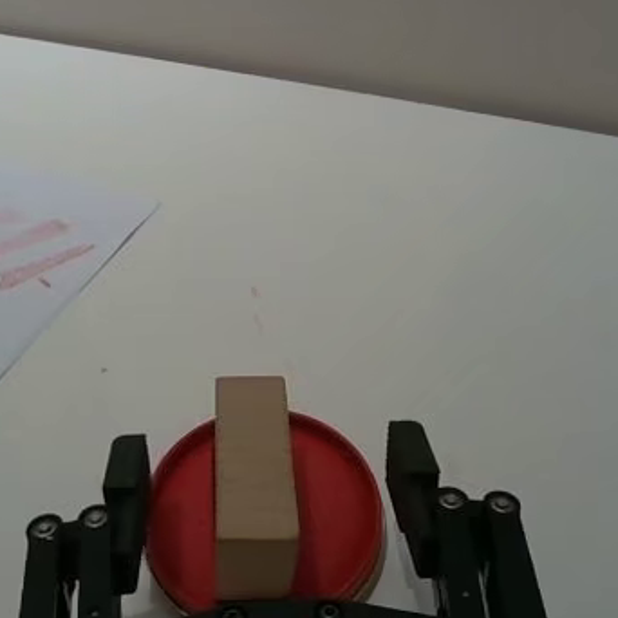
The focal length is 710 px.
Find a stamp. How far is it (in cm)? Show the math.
Pixel: (255, 512)
Opposite edges: (216, 488), (295, 486)
Size in pixels = √((295 - 216)² + (488 - 486)²) = 79 px
Physical size ≈ 1.7 cm
Depth = focal length · physical size / size in pixels = 710 · 1.7 / 79 = 15.3 cm
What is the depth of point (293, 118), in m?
0.357
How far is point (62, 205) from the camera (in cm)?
31.1
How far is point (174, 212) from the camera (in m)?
0.304
